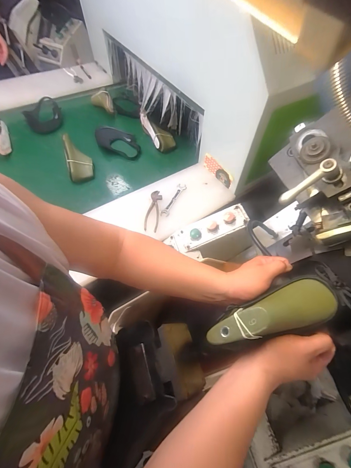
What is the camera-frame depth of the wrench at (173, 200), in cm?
85.2
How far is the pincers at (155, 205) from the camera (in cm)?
82.4
